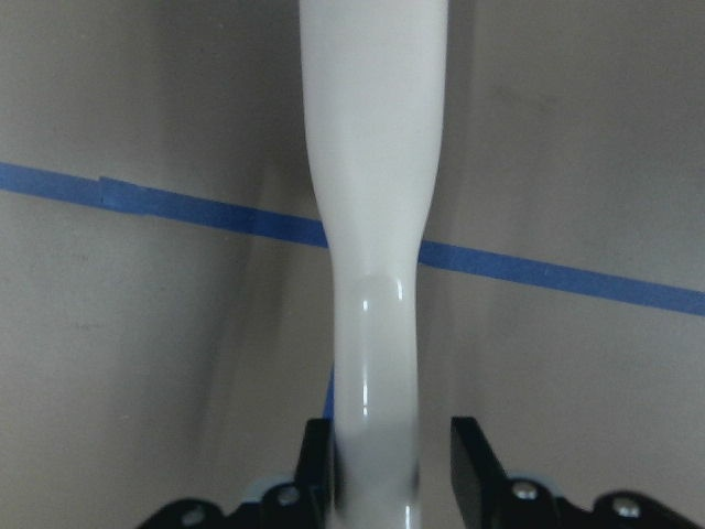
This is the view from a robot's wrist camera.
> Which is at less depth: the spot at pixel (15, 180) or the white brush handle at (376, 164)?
The white brush handle at (376, 164) is closer to the camera.
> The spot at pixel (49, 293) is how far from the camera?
I'd estimate 19.2 centimetres.
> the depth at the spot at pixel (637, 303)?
The camera is 20.9 centimetres from the spot at pixel (637, 303).
